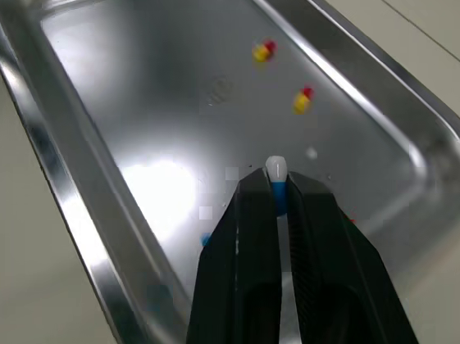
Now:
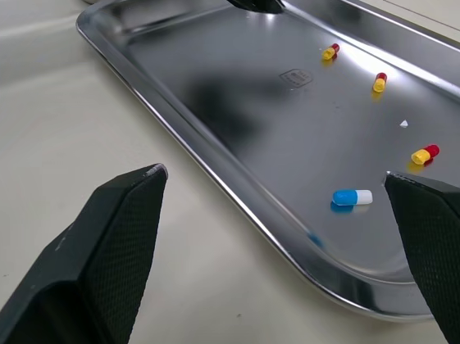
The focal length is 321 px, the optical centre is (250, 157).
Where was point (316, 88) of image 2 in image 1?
[235, 100]
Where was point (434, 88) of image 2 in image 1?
[362, 113]
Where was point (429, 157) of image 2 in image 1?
hidden
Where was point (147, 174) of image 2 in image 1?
on the gripper
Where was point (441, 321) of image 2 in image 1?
on the gripper
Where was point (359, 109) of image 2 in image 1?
[271, 131]
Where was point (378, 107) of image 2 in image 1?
[292, 131]
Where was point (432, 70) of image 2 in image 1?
[365, 90]
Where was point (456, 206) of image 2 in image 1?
on the gripper
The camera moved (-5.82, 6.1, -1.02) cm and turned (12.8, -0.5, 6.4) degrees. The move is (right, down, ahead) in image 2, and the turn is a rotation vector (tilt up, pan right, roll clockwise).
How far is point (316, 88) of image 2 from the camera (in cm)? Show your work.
Match in image 1: (235, 100)
Lens distortion: small
Corrected for the turn = (235, 100) rotated by (-12.8, 0.5, -6.4) degrees = (236, 174)
Disparity in y = 174 - 88 = 86 px
Pixels from centre = 174 - 157 = 17 px
Depth = (focal length * move down - pixels from centre * move ahead) / disparity = (321 * 6.1 - 17 * (-1.02)) / 86 = (1958.1 - (-17.34)) / 86 = 1975.44 / 86 = 23.0 cm
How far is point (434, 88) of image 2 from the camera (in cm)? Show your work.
Match in image 1: (362, 113)
Lens distortion: small
Corrected for the turn = (362, 113) rotated by (-12.8, 0.5, -6.4) degrees = (362, 173)
Disparity in y = 173 - 88 = 85 px
Pixels from centre = 173 - 157 = 16 px
Depth = (focal length * move down - pixels from centre * move ahead) / disparity = (321 * 6.1 - 16 * (-1.02)) / 85 = (1958.1 - (-16.32)) / 85 = 1974.42 / 85 = 23.2 cm
